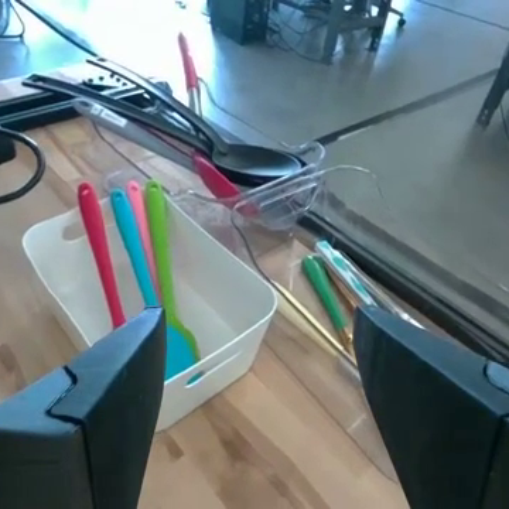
With respect to the gripper tips, the lateral displacement of the blue utensil at (180, 354) is 49 millimeters left.
With respect to the gripper tips, the lateral displacement of the green utensil at (154, 197) is 80 millimeters left.
Projected onto the approach axis, the distance from the fingertips to the green utensil at (154, 197) comes to 329 millimeters.
In the pointing direction, the distance still to close between the jaws and the black ladle at (252, 164) is 384 millimeters.
The range from the camera to the blue utensil at (180, 354) is 371 millimeters.
